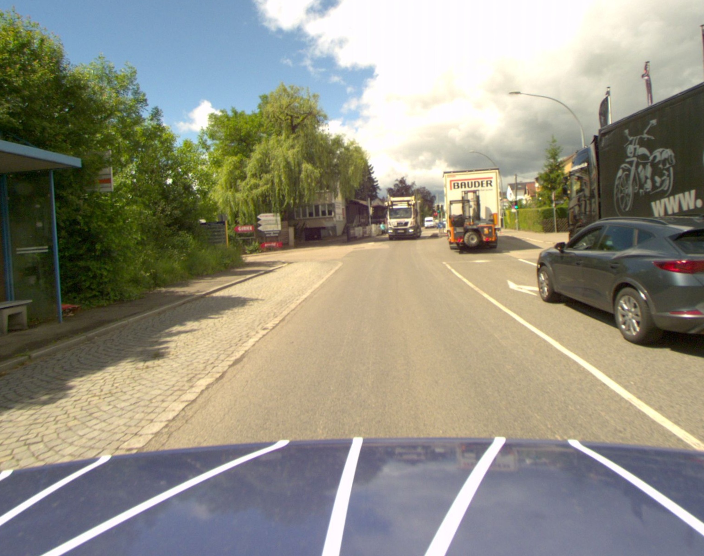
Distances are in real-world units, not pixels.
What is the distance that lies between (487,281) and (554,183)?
3514 centimetres

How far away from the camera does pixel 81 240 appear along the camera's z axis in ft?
29.2

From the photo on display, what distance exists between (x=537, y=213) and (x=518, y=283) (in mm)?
26494

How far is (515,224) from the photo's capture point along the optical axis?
43.8 m

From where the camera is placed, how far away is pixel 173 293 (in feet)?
38.3

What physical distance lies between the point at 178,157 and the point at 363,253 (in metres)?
10.7

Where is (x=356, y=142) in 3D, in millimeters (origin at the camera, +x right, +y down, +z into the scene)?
(441, -12411, 37266)

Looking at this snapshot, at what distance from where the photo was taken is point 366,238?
140 feet

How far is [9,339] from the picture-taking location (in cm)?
707

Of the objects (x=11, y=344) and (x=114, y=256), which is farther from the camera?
(x=114, y=256)

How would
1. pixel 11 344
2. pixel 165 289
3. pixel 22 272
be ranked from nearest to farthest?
1. pixel 11 344
2. pixel 22 272
3. pixel 165 289

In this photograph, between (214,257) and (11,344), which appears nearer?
(11,344)

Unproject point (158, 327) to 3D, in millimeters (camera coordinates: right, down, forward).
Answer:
(-3542, 866, 7910)

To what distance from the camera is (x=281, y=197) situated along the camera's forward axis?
113 ft

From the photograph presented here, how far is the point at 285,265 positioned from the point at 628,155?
48.7ft

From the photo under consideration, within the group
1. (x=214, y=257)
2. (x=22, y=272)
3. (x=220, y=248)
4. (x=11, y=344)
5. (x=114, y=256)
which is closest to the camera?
(x=11, y=344)

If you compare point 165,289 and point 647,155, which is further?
point 165,289

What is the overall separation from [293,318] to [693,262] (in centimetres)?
593

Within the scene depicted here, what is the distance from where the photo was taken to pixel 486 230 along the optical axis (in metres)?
18.0

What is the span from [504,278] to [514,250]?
10.2 meters

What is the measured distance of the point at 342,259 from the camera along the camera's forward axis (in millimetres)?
20946

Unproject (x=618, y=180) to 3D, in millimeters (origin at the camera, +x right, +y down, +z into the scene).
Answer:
(6977, -2571, 10641)

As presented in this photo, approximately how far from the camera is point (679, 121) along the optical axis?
26.9ft
